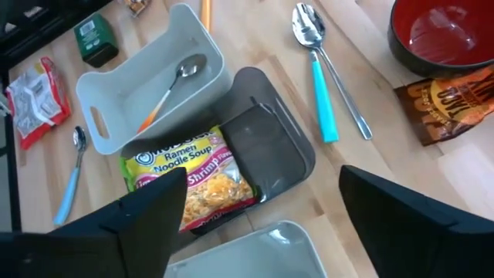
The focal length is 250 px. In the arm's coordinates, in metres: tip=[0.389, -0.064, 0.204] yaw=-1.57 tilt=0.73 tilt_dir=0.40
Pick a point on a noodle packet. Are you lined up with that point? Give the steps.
Noodle packet: at (446, 104)
Where the gripper would land, going straight down: (312, 202)
Offset right in the image ~ 0.154 m
Offset up in the image ~ 0.103 m
Image right, in the arm's axes = (cos(yaw), sin(yaw)) = (cos(-1.57), sin(-1.57)) = (0.001, -1.000)
Image up, in the arm's axes = (-sin(yaw), cos(yaw)) = (1.000, 0.001)
Move = offset right * image right + offset up * image up = 0.154 * (0.001, -1.000) + 0.103 * (1.000, 0.001) = (0.103, -0.154) m
Goal = tip + move = (0.389, -0.064) + (0.103, -0.154) = (0.492, -0.218) m
Distance to move = sqrt(0.103**2 + (-0.154)**2) = 0.185 m
Lined up (within 0.02 m)? 0.185 >= 0.02, so no
